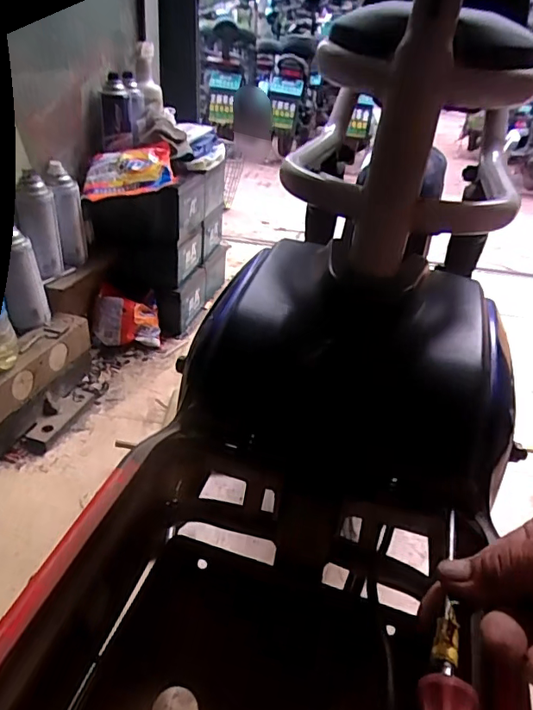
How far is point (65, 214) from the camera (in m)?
0.850
